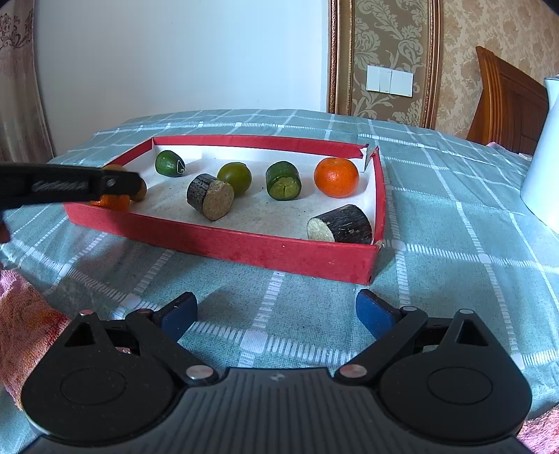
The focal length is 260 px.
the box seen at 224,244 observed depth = 17.2 centimeters
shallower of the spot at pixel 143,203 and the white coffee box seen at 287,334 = Not visible
